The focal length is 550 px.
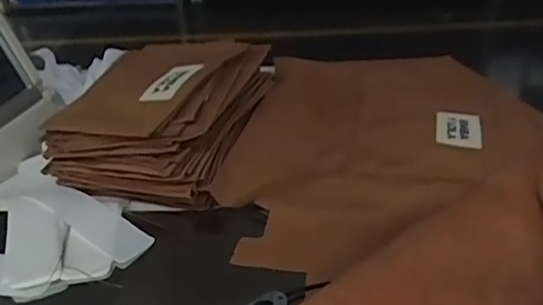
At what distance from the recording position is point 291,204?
47.5 cm

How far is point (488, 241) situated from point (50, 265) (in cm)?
30.3

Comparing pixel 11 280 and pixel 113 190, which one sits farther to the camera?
pixel 113 190

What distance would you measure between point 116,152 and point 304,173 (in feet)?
0.56

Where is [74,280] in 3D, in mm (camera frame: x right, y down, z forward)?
(-145, 95, 407)

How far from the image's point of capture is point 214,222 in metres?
0.47

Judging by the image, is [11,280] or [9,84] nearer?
[11,280]

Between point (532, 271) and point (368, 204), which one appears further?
point (368, 204)

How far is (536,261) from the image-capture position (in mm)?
295

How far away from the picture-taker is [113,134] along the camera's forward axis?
0.47 m

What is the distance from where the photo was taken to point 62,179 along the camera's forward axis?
19.86 inches

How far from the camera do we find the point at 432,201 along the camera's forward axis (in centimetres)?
48.6

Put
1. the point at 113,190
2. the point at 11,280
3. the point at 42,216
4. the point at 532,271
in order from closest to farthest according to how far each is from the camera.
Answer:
the point at 532,271
the point at 11,280
the point at 42,216
the point at 113,190

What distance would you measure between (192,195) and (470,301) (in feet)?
0.82

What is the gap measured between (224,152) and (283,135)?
0.271 feet

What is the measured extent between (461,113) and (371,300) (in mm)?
316

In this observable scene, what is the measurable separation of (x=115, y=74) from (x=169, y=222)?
0.17 meters

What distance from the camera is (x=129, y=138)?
46.0 cm

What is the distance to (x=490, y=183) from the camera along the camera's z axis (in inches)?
13.05

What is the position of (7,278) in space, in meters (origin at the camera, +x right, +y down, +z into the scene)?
(-0.194, 0.093, 0.405)

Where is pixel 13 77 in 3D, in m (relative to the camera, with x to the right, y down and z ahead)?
(-0.261, -0.075, 0.558)

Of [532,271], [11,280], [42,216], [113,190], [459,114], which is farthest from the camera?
[459,114]

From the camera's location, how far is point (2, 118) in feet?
1.79
